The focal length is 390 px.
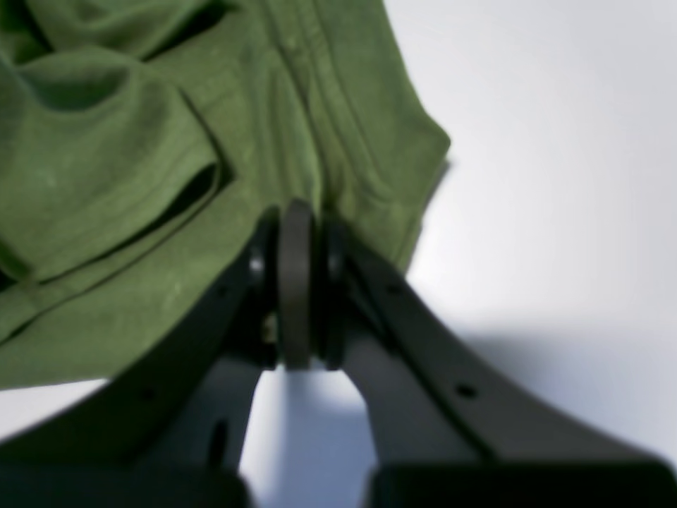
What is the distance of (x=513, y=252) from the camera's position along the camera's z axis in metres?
0.151

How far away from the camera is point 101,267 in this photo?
0.142 m

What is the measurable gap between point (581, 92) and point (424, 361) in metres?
0.141

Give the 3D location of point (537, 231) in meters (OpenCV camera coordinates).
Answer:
(0.074, -0.008, 0.151)

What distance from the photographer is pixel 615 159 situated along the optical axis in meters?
0.148

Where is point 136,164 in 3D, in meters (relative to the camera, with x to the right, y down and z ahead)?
(-0.078, -0.035, 0.144)

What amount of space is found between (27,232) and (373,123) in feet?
0.467

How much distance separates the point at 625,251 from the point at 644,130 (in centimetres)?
4.5

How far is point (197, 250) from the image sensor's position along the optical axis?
0.143 m

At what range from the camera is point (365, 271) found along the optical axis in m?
0.091

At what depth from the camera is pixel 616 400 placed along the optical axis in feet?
0.466

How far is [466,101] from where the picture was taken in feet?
0.516

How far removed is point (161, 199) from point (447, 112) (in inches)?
4.58

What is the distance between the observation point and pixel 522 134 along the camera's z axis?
0.154 metres

